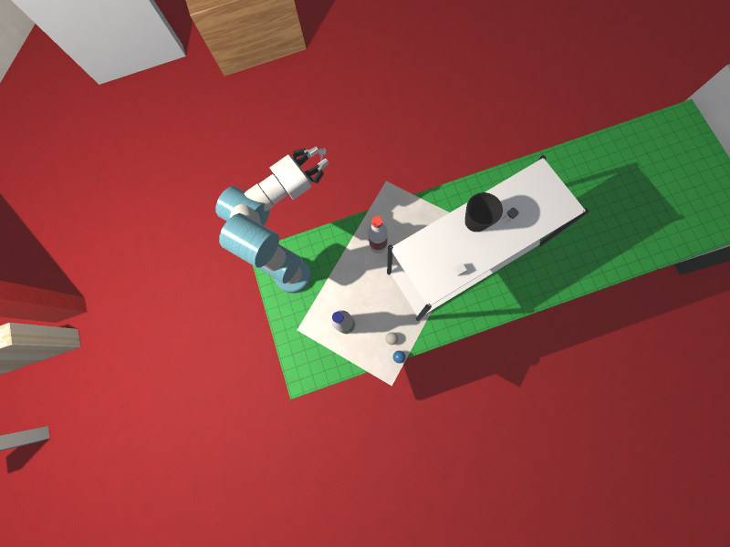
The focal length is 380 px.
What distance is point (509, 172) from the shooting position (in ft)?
4.307

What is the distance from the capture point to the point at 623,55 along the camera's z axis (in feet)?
7.084

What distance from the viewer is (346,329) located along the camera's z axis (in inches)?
42.59

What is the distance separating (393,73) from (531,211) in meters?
1.624

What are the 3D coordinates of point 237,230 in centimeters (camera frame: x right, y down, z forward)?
(-28.0, -9.5, 82.6)

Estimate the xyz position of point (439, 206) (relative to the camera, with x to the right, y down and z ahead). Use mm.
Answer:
(257, -232, 1298)

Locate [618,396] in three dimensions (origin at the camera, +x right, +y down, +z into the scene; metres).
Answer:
(1.185, 0.575, 1.761)

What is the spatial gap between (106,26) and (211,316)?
64.66 inches

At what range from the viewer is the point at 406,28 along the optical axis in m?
2.274

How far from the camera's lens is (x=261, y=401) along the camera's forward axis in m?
1.836

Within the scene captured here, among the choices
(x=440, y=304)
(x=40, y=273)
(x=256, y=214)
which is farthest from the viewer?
(x=40, y=273)

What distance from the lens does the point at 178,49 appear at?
2.251 meters

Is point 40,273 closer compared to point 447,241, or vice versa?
point 447,241

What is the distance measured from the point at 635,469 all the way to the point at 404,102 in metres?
2.165

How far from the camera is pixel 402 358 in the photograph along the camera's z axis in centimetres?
115.5

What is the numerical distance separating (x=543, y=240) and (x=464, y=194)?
30.0 cm

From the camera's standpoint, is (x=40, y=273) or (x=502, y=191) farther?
(x=40, y=273)

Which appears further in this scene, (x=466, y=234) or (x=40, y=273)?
(x=40, y=273)

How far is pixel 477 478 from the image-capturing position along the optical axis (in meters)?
1.714

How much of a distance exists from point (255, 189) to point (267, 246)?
0.612 ft

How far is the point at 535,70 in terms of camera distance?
2166mm

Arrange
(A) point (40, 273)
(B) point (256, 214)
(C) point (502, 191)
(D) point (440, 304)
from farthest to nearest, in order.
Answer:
(A) point (40, 273) → (D) point (440, 304) → (C) point (502, 191) → (B) point (256, 214)

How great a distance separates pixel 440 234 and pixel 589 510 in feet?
5.124
